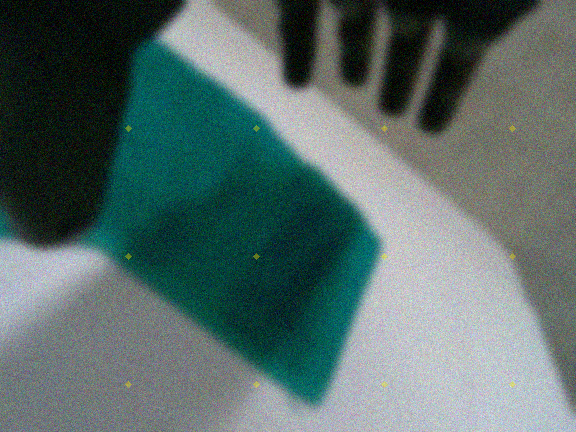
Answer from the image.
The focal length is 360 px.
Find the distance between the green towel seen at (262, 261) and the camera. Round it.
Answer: 23 cm
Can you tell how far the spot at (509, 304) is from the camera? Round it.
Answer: 42 cm
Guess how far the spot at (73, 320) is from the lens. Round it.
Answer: 14 cm
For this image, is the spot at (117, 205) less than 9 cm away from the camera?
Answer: No
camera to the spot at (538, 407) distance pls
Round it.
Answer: 30 cm
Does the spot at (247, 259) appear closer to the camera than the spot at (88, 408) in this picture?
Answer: No
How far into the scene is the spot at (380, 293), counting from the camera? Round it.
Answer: 28 cm
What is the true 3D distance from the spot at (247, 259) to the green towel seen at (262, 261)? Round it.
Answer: 1 cm
